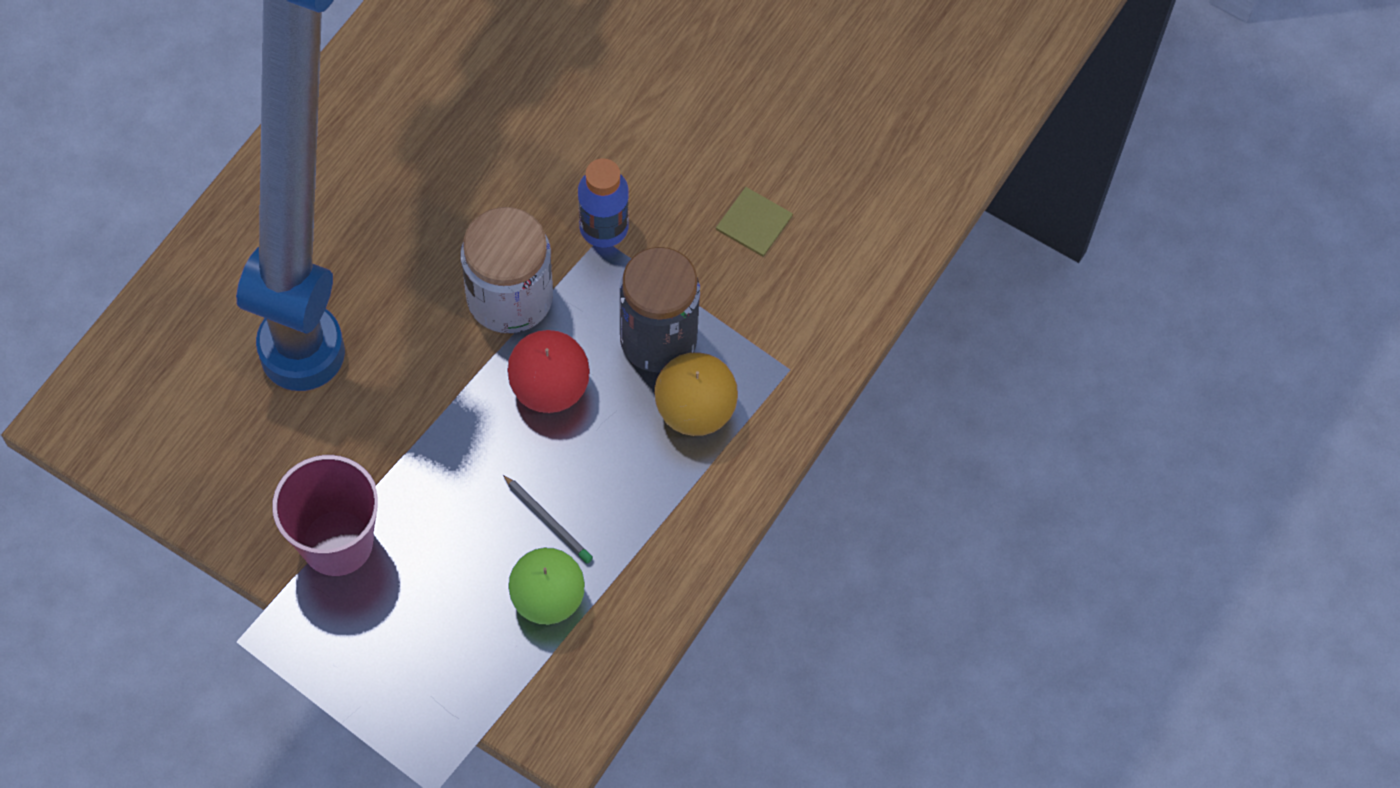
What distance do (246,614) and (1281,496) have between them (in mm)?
1255

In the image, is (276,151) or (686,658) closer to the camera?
(276,151)

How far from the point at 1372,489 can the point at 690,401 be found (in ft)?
4.092

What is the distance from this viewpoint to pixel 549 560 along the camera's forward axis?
6.737 ft

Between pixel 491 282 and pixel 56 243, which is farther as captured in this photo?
pixel 56 243

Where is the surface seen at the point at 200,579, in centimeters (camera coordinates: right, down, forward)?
(-59.3, 22.0, 295.0)

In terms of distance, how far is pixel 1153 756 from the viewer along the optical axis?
2890 mm

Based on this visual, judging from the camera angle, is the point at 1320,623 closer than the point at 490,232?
No

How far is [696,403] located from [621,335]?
10.6 centimetres

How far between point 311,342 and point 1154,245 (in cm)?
139.0

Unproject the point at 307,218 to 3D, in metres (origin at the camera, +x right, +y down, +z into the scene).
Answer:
(-0.315, -0.141, 1.997)

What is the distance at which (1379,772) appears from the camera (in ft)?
9.477

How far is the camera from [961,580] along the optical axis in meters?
2.974

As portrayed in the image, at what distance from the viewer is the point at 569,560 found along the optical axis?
206.2 centimetres

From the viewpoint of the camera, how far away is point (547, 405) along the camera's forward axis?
213.2cm

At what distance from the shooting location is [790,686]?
291.4cm

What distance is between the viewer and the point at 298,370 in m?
2.145

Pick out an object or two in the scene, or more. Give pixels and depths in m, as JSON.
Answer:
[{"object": "pencil", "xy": [548, 520], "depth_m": 2.121}, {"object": "cup", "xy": [328, 513], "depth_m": 2.123}]
